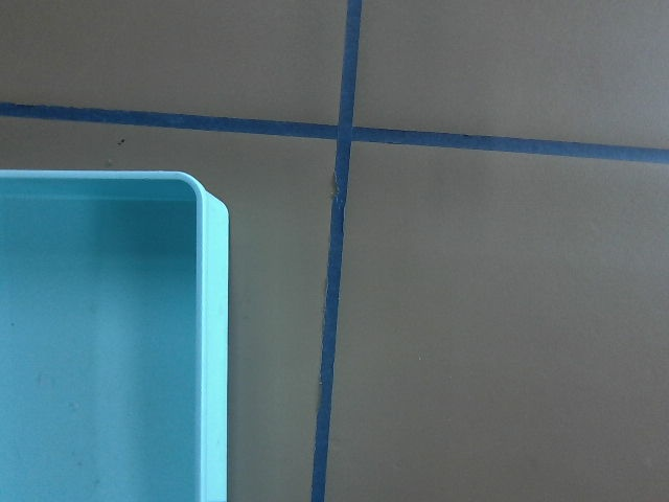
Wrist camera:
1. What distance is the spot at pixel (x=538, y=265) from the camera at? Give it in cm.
35.8cm
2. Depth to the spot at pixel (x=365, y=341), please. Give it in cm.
36.1cm
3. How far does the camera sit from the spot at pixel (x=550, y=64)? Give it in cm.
35.1cm
